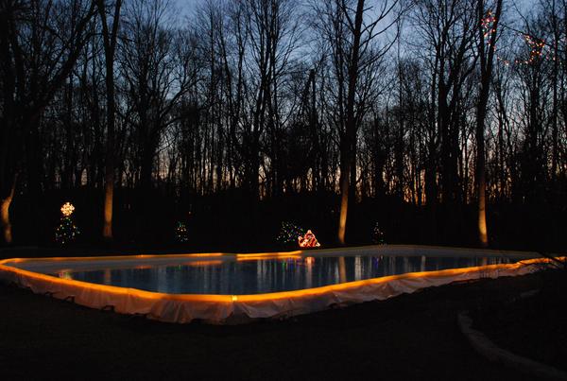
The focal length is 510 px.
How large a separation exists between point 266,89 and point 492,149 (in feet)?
46.2

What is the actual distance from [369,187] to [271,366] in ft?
86.5

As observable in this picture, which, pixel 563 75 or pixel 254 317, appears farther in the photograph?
pixel 563 75

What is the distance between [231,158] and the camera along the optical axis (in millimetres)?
27094

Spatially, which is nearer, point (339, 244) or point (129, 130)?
point (339, 244)

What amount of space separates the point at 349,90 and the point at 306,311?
1191cm

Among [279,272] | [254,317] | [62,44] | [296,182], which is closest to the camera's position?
[254,317]

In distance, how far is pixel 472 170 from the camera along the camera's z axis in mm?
30062

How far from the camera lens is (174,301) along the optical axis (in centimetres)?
574

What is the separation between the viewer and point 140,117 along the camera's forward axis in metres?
23.6

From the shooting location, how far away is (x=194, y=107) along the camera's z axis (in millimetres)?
26672

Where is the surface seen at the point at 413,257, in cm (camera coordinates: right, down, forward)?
(327, 169, 1291)

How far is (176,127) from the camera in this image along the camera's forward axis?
3006cm

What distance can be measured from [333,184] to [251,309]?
73.7ft

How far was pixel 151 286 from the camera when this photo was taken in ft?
23.4

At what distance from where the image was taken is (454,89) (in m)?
21.4

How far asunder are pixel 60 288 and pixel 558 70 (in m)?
21.7

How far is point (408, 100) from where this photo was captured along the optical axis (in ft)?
86.5

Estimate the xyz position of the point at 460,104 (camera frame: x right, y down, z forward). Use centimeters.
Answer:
(861, -418, 2494)

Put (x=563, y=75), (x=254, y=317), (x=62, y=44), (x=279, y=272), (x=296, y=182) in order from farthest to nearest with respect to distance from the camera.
(x=296, y=182), (x=563, y=75), (x=62, y=44), (x=279, y=272), (x=254, y=317)

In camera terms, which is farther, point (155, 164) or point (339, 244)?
point (155, 164)

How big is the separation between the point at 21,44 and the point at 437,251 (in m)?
14.5

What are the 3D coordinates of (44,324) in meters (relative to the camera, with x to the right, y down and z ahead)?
(-2.59, 1.46, 5.57)
